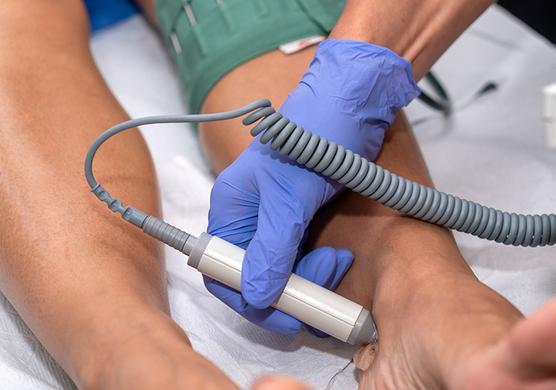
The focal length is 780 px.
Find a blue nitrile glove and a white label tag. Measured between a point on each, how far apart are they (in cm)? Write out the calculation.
Blue nitrile glove: pixel (292, 189), depth ~ 46.4 cm
White label tag: pixel (300, 44), depth ~ 58.9 cm
Offset across the image ~ 11.1 cm
Depth offset = 58.9 - 46.4 = 12.5 cm
Total distance = sqrt(offset across the image**2 + depth offset**2) = sqrt(11.1**2 + 12.5**2) = 16.7 cm
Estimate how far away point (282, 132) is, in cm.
44.0
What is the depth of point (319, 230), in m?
0.537
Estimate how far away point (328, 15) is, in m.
0.600
